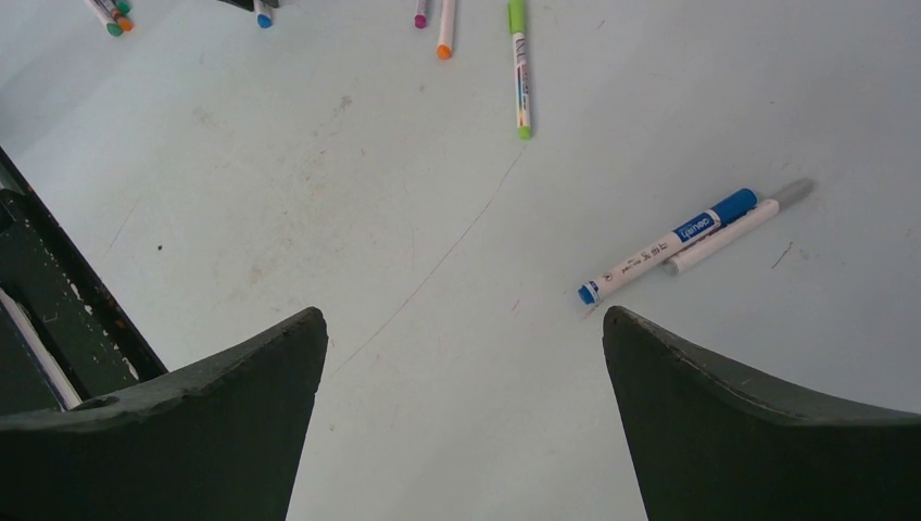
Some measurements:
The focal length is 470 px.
tool tip to the pen @ (733, 206):
27.2 cm
